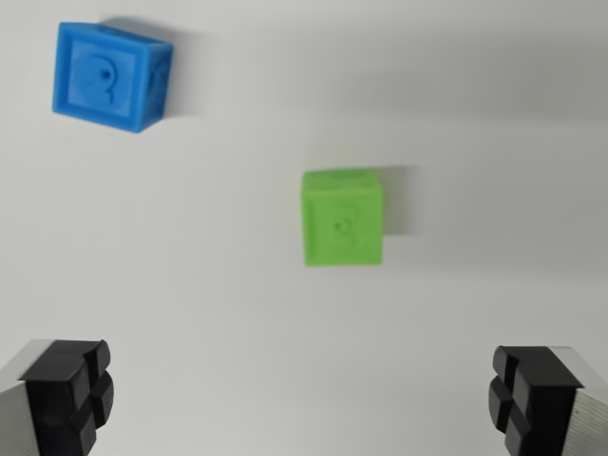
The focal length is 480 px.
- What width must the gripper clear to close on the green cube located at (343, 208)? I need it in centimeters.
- 5.2 cm
